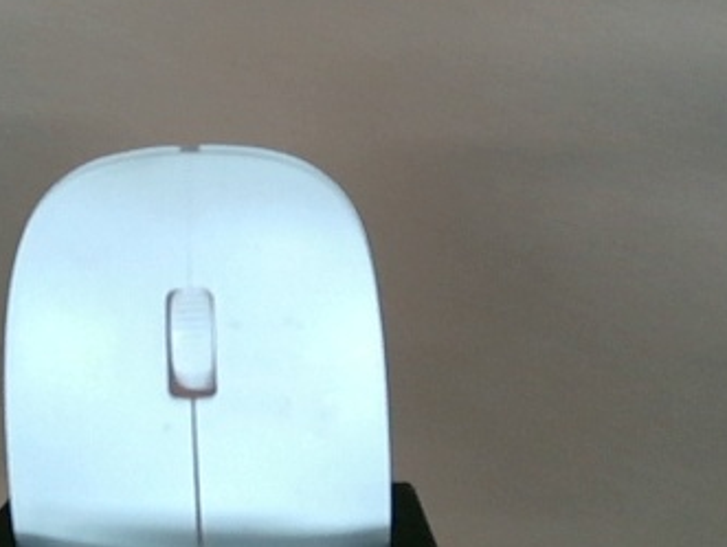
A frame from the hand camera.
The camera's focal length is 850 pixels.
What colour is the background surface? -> It is a greyish brown.
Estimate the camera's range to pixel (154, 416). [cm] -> 13.0 centimetres.
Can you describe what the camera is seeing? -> A white computer mouse with a scroll wheel is seen close up on the left side of the view. Behind it is a plain, blurry brownish surface. Dark parts, probably the gripper's, show at the bottom edge on either side of the mouse.
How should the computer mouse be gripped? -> Gently by its sides, avoiding the scroll wheel.
